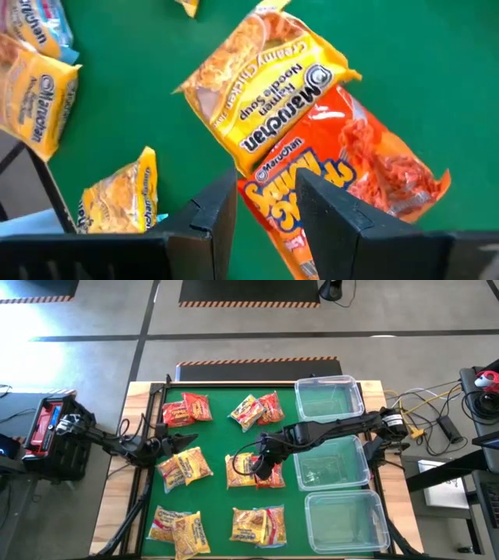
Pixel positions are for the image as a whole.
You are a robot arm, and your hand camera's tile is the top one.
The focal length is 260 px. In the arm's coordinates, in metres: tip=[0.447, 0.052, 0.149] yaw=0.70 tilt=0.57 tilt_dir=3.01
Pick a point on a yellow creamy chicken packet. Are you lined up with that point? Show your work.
Yellow creamy chicken packet: at (263, 95)
Where the gripper would land: (318, 167)
Offset right in the picture: about -0.042 m
Offset up in the picture: about 0.067 m
Picture right, in the arm's axes = (cos(yaw), sin(yaw)) = (cos(0.70), sin(0.70)) = (0.765, 0.644)
Picture up, in the arm's axes = (-sin(yaw), cos(yaw)) = (-0.644, 0.765)
Move = offset right * picture right + offset up * picture up = -0.042 * (0.765, 0.644) + 0.067 * (-0.644, 0.765) = (-0.075, 0.024) m
Target = tip + move = (0.447, 0.052) + (-0.075, 0.024) = (0.372, 0.076) m
Distance to move = sqrt((-0.075)^2 + 0.024^2) = 0.079 m
Lined up (within 0.02 m)? 0.079 >= 0.02, so no
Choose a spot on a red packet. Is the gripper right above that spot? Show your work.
Red packet: at (360, 165)
Where the gripper would land: (318, 167)
Offset right in the picture: about 0.037 m
Offset up in the picture: about 0.005 m
Picture right, in the arm's axes = (cos(yaw), sin(yaw)) = (cos(0.70), sin(0.70)) = (0.765, 0.644)
Picture up, in the arm's axes = (-sin(yaw), cos(yaw)) = (-0.644, 0.765)
Move = offset right * picture right + offset up * picture up = 0.037 * (0.765, 0.644) + 0.005 * (-0.644, 0.765) = (0.025, 0.028) m
Target = tip + move = (0.447, 0.052) + (0.025, 0.028) = (0.472, 0.080) m
Distance to move = sqrt(0.025^2 + 0.028^2) = 0.038 m
Lined up (within 0.02 m)? 0.038 >= 0.02, so no
